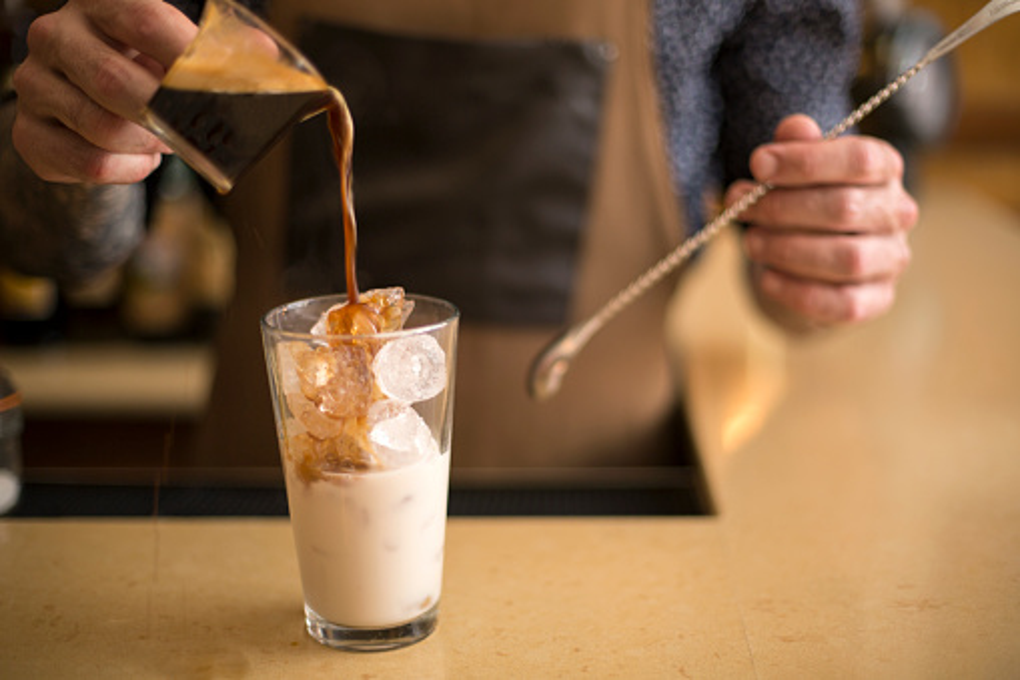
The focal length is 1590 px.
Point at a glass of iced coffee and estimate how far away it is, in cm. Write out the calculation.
Location: (367, 458)
Endpoints: (363, 293), (371, 646)
Apparent span = sqrt((371 - 363)**2 + (646 - 293)**2) = 353 px
Physical span ~ 14.8 cm
Distance = focal length * physical span / apparent span = 1590 * 14.8 / 353 = 66.7 cm
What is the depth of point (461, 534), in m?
0.803
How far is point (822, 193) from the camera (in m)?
0.860
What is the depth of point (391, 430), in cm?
65.7
